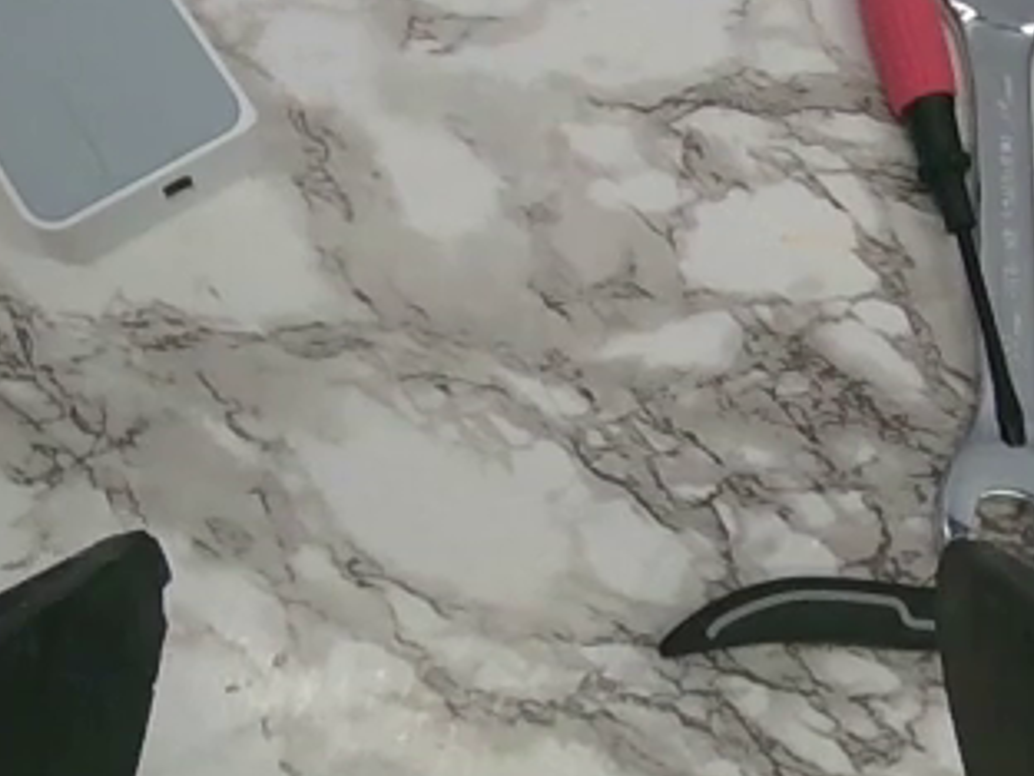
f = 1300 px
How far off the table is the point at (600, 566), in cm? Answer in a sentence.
Its height is 0.0 cm.
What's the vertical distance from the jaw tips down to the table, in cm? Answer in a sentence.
The tips are 20.0 cm up.
